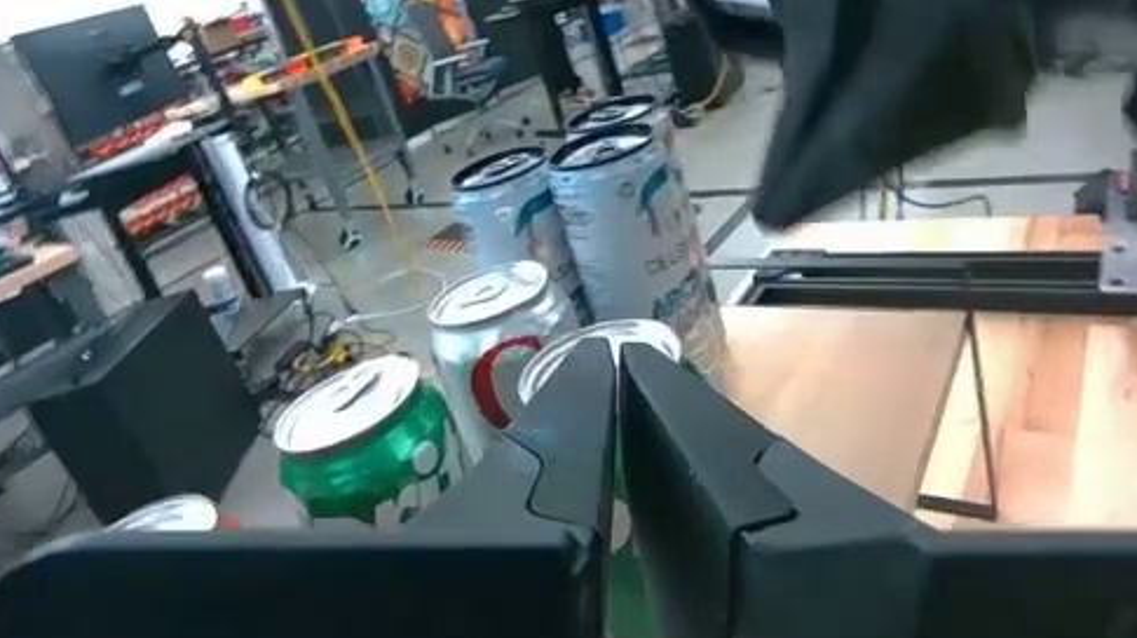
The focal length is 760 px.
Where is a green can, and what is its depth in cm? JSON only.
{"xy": [364, 432], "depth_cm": 25.6}
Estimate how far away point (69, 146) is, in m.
2.71
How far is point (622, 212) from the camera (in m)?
0.34
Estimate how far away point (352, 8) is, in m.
4.91
